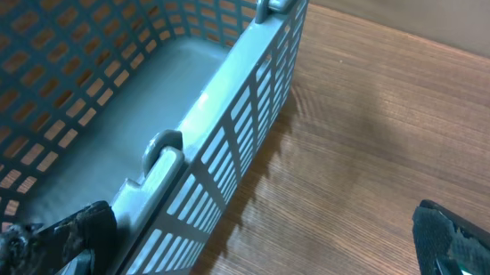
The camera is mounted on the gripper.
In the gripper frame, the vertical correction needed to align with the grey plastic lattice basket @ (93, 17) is 25 mm up.
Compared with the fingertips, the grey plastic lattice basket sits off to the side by 213 mm to the left.
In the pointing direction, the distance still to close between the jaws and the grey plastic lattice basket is 300 mm.
